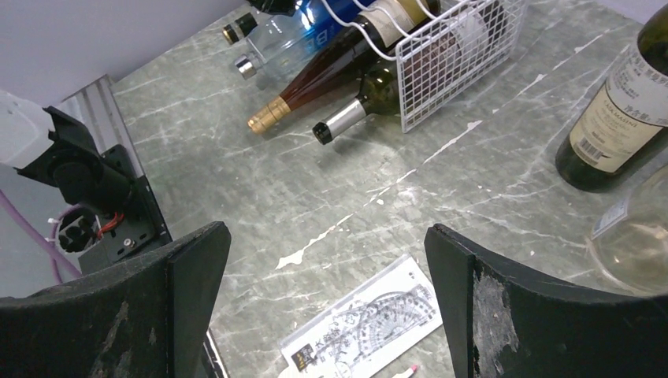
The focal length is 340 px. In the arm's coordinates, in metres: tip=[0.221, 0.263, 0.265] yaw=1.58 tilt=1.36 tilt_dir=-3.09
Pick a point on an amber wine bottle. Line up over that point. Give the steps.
Amber wine bottle: at (460, 50)
Where the gripper would land: (377, 312)
Gap right in the picture ≈ 0.124 m
Gap up in the picture ≈ 0.295 m
Picture right, in the arm's axes = (cos(yaw), sin(yaw)) = (cos(1.58), sin(1.58)) = (-0.009, 1.000)
Picture up, in the arm's axes = (-sin(yaw), cos(yaw)) = (-1.000, -0.009)
Move = gap right · picture right + gap up · picture up = 0.124 · (-0.009, 1.000) + 0.295 · (-1.000, -0.009) = (-0.296, 0.121) m
Target = tip + move = (0.221, 0.263) + (-0.296, 0.121) = (-0.075, 0.384) m
Distance to move = √((-0.296)² + 0.121²) = 0.320 m
Lined up to begin with (within 0.02 m)? 0.320 ≥ 0.02, so no
